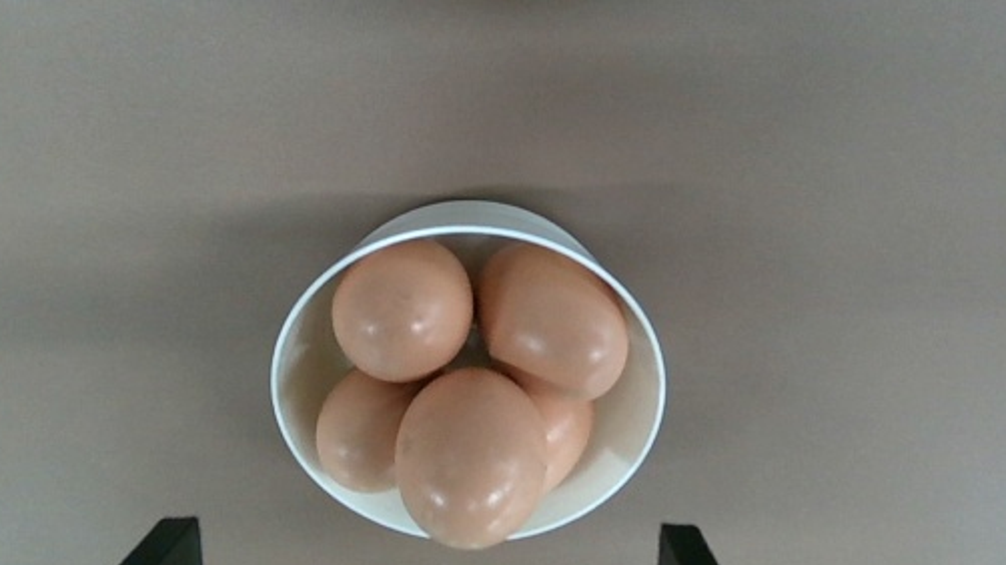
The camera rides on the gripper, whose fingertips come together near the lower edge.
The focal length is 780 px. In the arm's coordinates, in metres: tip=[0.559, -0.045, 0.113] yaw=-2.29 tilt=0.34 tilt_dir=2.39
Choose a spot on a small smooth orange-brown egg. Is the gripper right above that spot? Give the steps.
Small smooth orange-brown egg: at (405, 299)
Spot straight below the gripper: (447, 391)
Error right in the picture ≈ -0.011 m
Error up in the picture ≈ 0.021 m
Picture right, in the arm's axes = (cos(yaw), sin(yaw)) = (cos(-2.29), sin(-2.29)) = (-0.659, -0.752)
Picture up, in the arm's axes = (-sin(yaw), cos(yaw)) = (0.752, -0.659)
Move = error right × picture right + error up × picture up = -0.011 × (-0.659, -0.752) + 0.021 × (0.752, -0.659) = (0.023, -0.006) m
Target = tip + move = (0.559, -0.045) + (0.023, -0.006) = (0.582, -0.051) m
Length of the move = √(0.023² + (-0.006)²) = 0.024 m
Lined up (within 0.02 m)? 0.024 ≥ 0.02, so no
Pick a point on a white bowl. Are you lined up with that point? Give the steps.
White bowl: at (307, 365)
Spot straight below the gripper: (447, 391)
Error right in the picture ≈ -0.048 m
Error up in the picture ≈ -0.014 m (as if seen from straight overhead; perspective puts the point's pixel above the landing spot)
Picture right, in the arm's axes = (cos(yaw), sin(yaw)) = (cos(-2.29), sin(-2.29)) = (-0.659, -0.752)
Picture up, in the arm's axes = (-sin(yaw), cos(yaw)) = (0.752, -0.659)
Move = error right × picture right + error up × picture up = -0.048 × (-0.659, -0.752) + (-0.014) × (0.752, -0.659) = (0.021, 0.045) m
Target = tip + move = (0.559, -0.045) + (0.021, 0.045) = (0.580, 0.000) m
Length of the move = √(0.021² + 0.045²) = 0.050 m
Lined up (within 0.02 m)? 0.050 ≥ 0.02, so no
